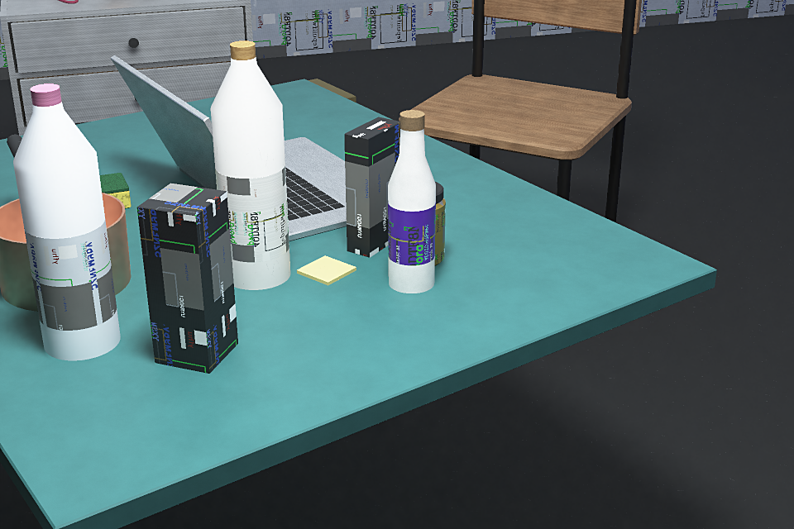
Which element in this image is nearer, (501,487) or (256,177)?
(256,177)

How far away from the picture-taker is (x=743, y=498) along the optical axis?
2.014 m

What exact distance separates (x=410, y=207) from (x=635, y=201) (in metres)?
2.006

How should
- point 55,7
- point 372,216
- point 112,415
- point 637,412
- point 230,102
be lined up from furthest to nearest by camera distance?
point 55,7 > point 637,412 > point 372,216 > point 230,102 > point 112,415

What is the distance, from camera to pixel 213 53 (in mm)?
2654

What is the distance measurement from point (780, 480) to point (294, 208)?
108.3cm

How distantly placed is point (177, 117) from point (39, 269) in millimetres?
389

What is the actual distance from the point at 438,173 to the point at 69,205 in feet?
2.412

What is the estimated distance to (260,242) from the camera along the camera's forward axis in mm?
1397

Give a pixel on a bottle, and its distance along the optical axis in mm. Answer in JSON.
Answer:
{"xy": [65, 232], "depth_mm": 1200}

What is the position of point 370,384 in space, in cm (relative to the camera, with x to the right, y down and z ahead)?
(-2.9, 13.3, 122.3)

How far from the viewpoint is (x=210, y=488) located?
3.604ft

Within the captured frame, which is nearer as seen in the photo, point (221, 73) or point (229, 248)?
point (229, 248)

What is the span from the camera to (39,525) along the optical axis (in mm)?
1948

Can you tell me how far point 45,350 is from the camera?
1290mm

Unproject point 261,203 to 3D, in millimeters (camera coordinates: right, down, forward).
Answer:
(-168, -76, 1375)

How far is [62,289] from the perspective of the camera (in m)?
1.228

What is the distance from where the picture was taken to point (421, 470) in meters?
2.088
